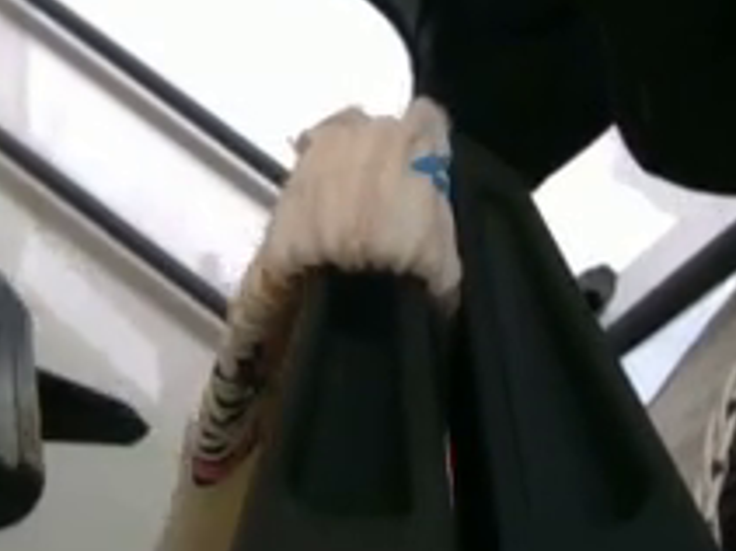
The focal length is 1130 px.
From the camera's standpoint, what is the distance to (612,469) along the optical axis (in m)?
0.124

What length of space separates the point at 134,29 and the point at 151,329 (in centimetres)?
31.4

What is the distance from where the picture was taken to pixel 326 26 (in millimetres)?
1145

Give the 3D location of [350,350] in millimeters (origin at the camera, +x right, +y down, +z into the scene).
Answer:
(-2, 9, 146)

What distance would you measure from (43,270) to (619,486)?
86.8cm

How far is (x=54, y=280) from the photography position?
3.064 feet

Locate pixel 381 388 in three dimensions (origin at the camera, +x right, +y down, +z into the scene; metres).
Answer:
(0.002, 0.014, 0.140)

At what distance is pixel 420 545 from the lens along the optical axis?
0.369 ft

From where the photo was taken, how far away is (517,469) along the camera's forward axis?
0.124m

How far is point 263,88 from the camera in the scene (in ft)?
3.591

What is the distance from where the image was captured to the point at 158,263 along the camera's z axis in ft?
3.213

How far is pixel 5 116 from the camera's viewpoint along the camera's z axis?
98.8cm

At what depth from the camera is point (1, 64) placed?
100.8 centimetres

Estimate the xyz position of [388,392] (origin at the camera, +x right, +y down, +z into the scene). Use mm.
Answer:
(2, 14, 140)
